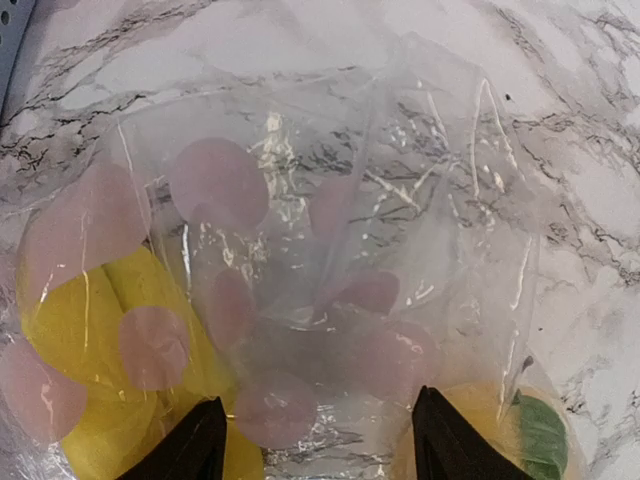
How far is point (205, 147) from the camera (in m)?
0.134

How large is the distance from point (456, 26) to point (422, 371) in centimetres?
17.1

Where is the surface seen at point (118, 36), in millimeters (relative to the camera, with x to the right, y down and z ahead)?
(-97, -101, 134)

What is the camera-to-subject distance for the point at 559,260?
14.7cm

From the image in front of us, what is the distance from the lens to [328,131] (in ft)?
0.457

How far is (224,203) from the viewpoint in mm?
132

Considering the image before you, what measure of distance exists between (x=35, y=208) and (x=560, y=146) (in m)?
0.270

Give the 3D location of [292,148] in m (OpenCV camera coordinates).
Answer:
(-0.008, -0.036, 0.138)

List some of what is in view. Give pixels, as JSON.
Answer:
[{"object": "green leaf", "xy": [541, 438]}]

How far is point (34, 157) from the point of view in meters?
0.128

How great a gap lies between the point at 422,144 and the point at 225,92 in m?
0.089

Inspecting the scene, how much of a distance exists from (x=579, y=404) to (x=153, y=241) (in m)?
0.245

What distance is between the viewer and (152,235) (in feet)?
0.433

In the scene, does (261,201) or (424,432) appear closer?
(424,432)

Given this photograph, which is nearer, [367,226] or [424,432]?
[424,432]

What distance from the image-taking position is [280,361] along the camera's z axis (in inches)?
5.15

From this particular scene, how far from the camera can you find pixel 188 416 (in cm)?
7.7
